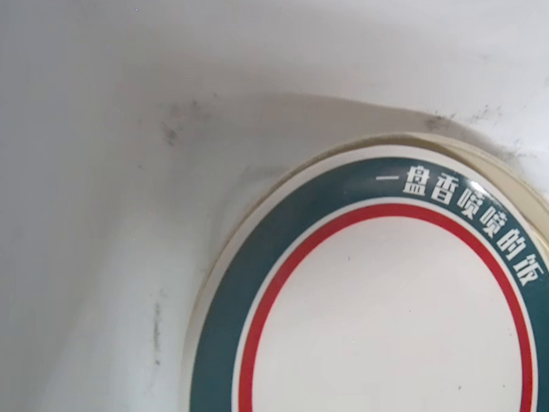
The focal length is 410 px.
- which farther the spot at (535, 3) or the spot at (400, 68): The spot at (400, 68).
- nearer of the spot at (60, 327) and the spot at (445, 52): The spot at (445, 52).
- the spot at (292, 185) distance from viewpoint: 16.9 centimetres.
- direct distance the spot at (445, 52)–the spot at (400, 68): 1.9 centimetres.
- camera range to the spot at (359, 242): 17.6 centimetres.
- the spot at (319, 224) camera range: 17.0 centimetres.
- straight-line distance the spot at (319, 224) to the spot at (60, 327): 11.7 centimetres.
